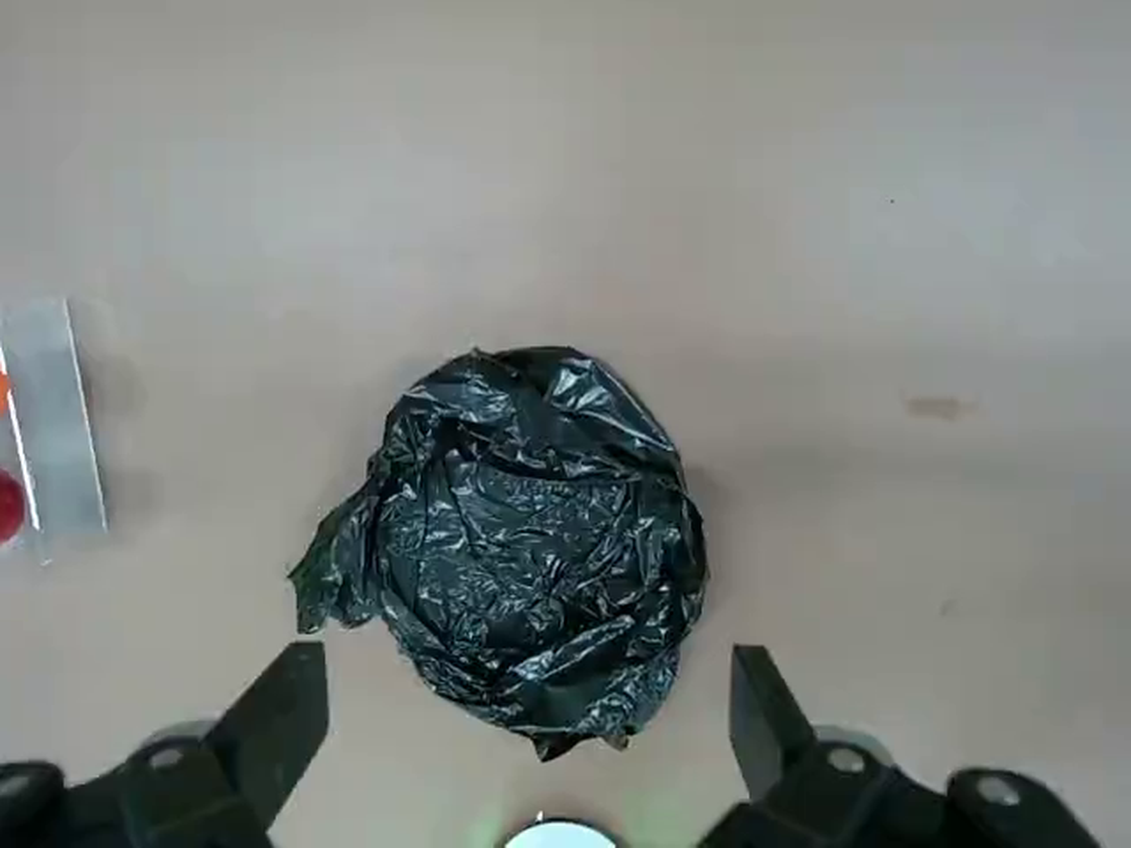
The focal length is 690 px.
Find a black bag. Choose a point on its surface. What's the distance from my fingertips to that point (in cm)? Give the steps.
Where the fingertips would meet: at (532, 656), depth ≈ 15.6 cm
Black bag: at (520, 534), depth ≈ 66.5 cm
Ahead = object depth - fingertip depth = 66.5 - 15.6 = 50.9 cm
Right of the fingertips ≈ -3.8 cm
Down from the fingertips ≈ 4.7 cm
Total distance = √(ahead² + right² + down²) = √(50.9² + (-3.8)² + 4.7²) = 51.3 cm
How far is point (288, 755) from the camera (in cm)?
12.3
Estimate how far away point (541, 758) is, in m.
0.665
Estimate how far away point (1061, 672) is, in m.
0.694
